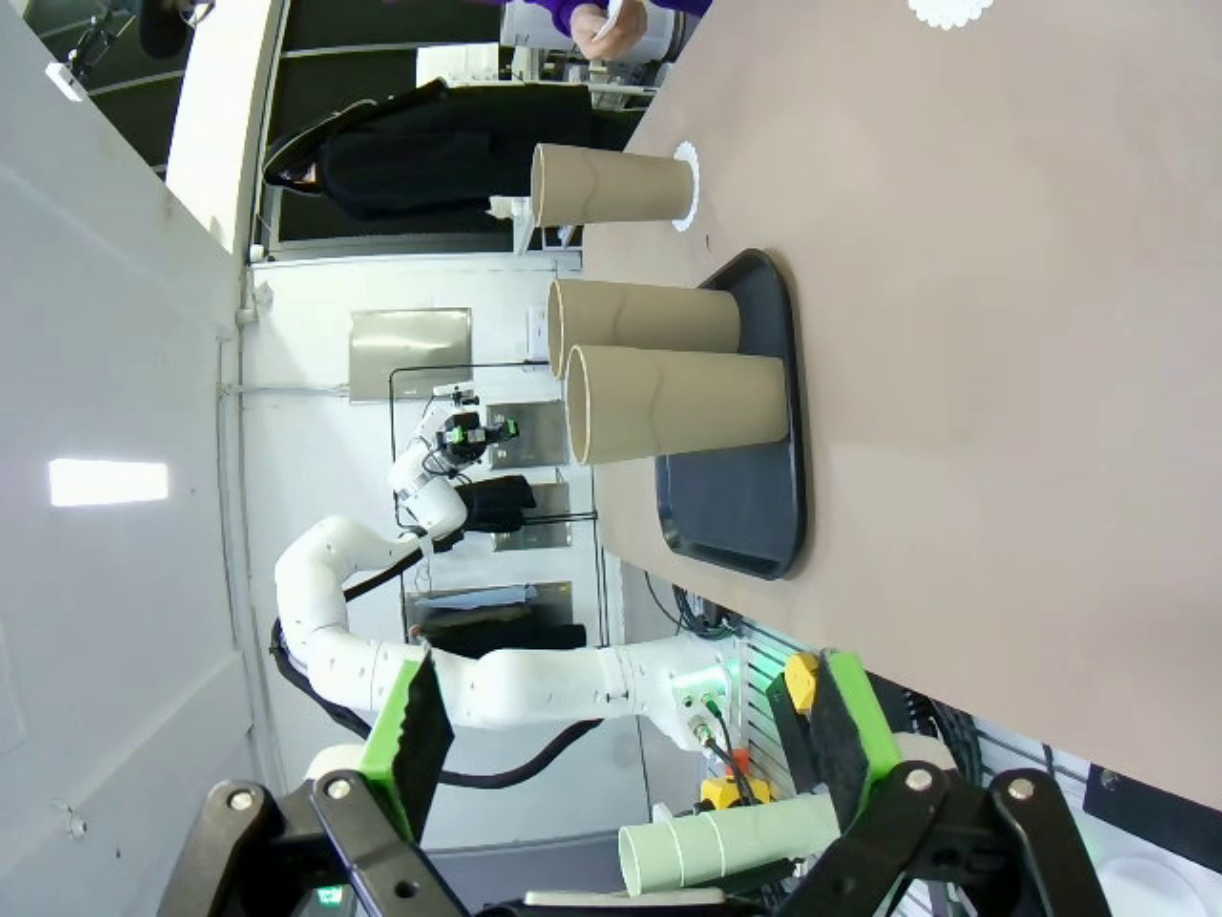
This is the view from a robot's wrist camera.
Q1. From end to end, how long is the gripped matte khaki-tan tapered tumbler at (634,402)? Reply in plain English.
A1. It measures roughly 167 mm.

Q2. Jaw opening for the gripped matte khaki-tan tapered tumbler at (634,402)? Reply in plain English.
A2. roughly 70 mm

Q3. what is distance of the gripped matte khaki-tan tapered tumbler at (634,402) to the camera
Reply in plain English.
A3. The gripped matte khaki-tan tapered tumbler at (634,402) sits about 456 mm away.

